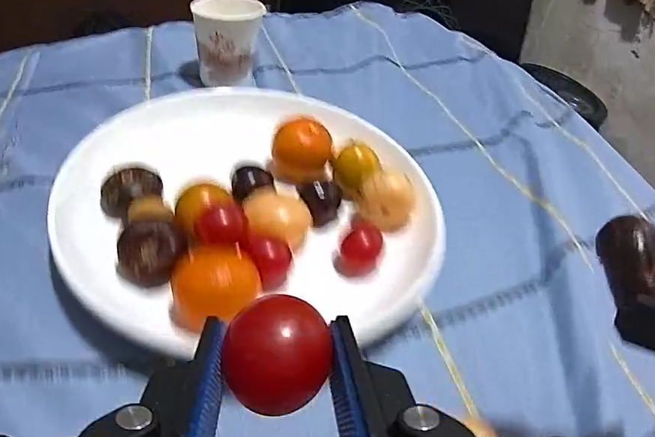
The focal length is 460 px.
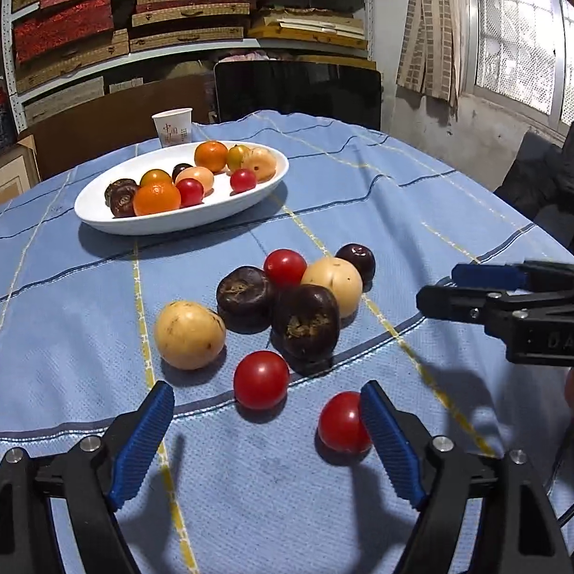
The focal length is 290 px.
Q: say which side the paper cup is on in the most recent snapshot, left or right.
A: Left
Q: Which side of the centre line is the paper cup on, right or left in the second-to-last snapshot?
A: Left
